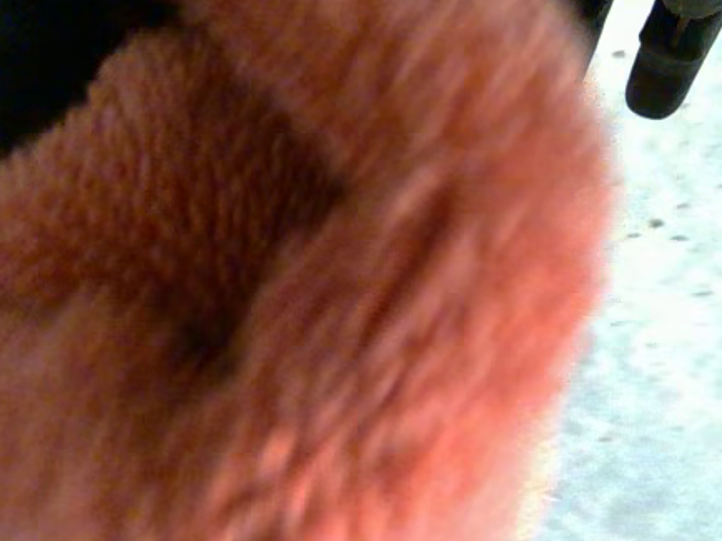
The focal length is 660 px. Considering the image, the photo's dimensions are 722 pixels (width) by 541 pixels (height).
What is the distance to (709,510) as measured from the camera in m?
0.476

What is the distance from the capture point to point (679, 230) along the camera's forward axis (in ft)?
1.635

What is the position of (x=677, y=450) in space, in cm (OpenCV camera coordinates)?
(23.6, 13.4, 48.0)

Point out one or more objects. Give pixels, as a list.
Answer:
- orange cloth (258, 337)

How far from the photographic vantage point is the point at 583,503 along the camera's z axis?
0.475 m

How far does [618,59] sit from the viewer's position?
0.511 meters

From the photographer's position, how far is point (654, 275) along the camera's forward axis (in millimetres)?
494

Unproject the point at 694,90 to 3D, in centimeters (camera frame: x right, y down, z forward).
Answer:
(25.4, -13.7, 51.0)

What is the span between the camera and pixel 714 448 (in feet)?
1.577

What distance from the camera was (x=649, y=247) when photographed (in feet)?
1.629

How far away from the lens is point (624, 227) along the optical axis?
1.634ft
